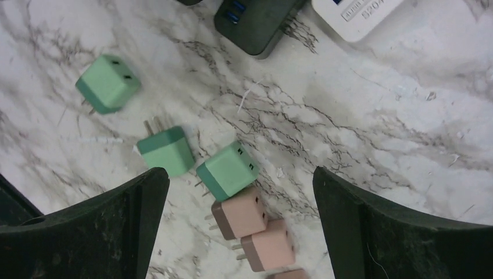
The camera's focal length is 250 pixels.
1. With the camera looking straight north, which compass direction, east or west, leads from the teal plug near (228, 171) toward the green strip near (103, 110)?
west
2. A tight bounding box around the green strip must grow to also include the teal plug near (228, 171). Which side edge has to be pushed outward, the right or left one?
right
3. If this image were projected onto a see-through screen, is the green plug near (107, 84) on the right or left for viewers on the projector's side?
left
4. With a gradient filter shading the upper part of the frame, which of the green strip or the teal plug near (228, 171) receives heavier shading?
the green strip
